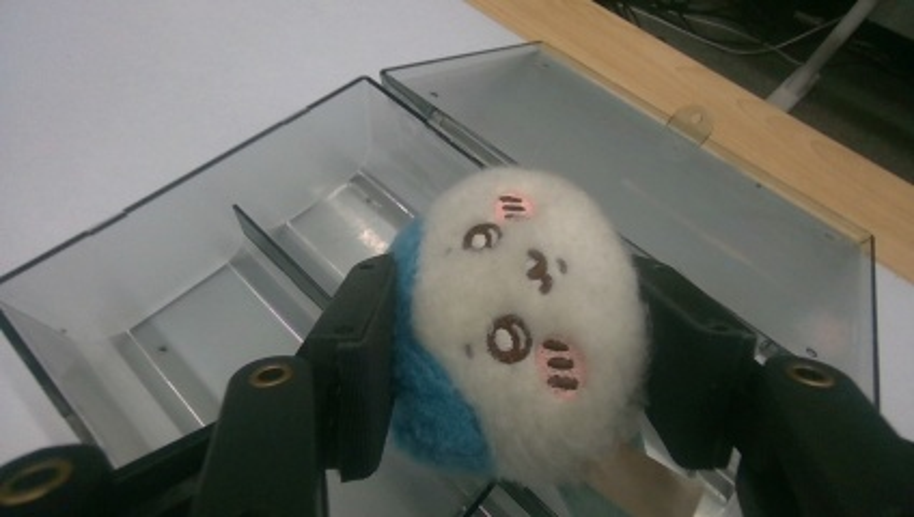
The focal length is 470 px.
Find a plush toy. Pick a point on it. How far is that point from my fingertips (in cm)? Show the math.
Where the fingertips would meet: at (493, 285), depth ≈ 11.2 cm
Plush toy: at (518, 332), depth ≈ 7.4 cm
Ahead = object depth − fingertip depth = 7.4 − 11.2 = -3.8 cm
Right of the fingertips ≈ 0.1 cm
Down from the fingertips ≈ 0.5 cm
Total distance = √(ahead² + right² + down²) = √((-3.8)² + 0.1² + 0.5²) = 3.8 cm
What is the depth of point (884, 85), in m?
1.451
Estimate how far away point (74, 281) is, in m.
0.128
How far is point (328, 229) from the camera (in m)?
0.183
